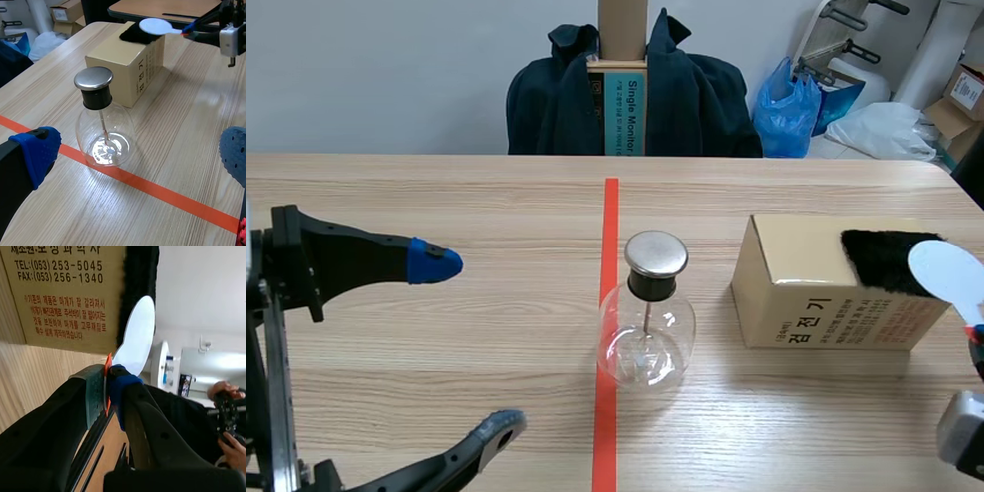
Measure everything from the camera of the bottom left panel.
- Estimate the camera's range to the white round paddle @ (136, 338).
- about 16.1 cm
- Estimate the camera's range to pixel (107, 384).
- about 11.2 cm
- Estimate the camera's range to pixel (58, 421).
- about 7.4 cm
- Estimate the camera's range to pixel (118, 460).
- about 63.2 cm
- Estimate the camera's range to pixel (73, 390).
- about 8.5 cm
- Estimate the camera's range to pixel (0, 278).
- about 15.6 cm
